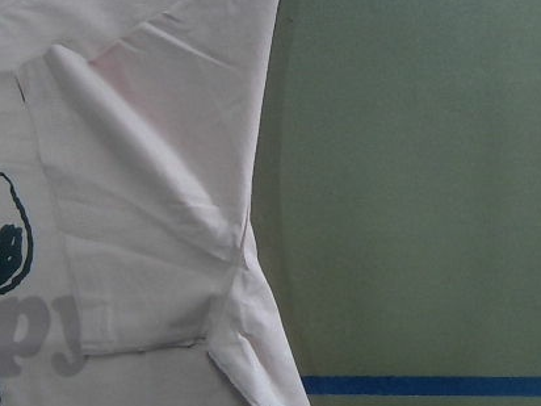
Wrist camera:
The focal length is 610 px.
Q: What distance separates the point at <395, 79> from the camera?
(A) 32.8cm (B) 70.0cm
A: A
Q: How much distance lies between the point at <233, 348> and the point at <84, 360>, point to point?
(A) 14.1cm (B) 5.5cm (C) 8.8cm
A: C
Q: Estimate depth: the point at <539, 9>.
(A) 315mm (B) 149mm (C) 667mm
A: A
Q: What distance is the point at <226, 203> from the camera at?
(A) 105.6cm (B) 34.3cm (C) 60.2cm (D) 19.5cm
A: B
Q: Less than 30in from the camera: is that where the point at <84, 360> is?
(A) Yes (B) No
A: A
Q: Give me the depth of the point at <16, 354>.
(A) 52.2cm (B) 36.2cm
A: B
